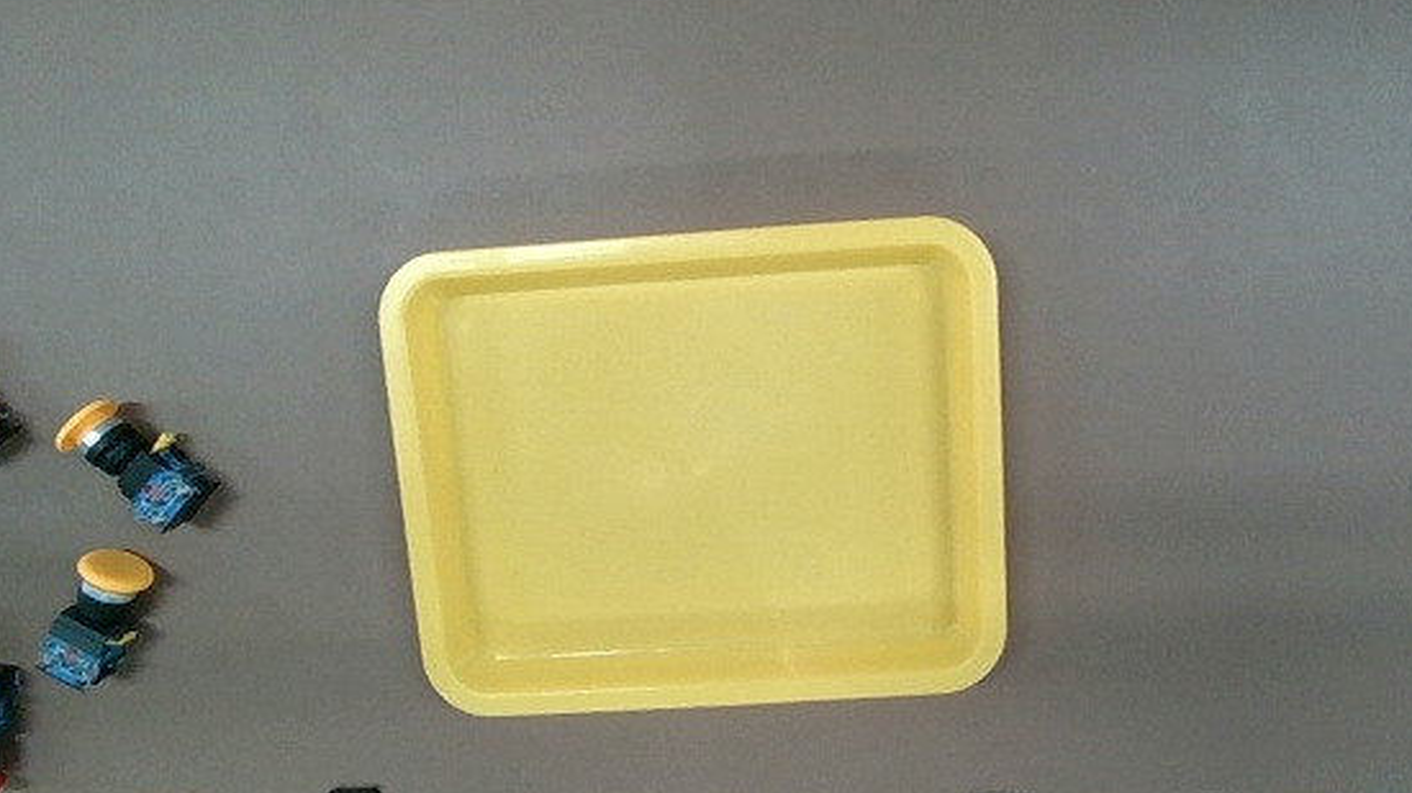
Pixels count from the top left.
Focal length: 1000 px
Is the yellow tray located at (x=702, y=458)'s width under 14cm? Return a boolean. false
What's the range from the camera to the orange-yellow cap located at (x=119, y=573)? The camera is 57.3cm from the orange-yellow cap located at (x=119, y=573).
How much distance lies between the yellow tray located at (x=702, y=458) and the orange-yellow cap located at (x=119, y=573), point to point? Looks like 34.6cm.
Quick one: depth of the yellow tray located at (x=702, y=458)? I'd say 57.4cm.
